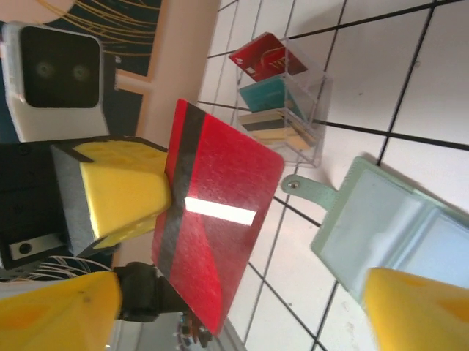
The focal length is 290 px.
The fingertips would draw level with the open card holder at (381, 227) after a forward move of 12 centimeters.
Horizontally, the open card holder is offset from the gripper to the right.
The end-effector-frame vertical offset from the gripper line to the red card comes out to 1 centimeter up.
The red card lies ahead of the gripper tips, along the gripper axis, by 2 centimeters.
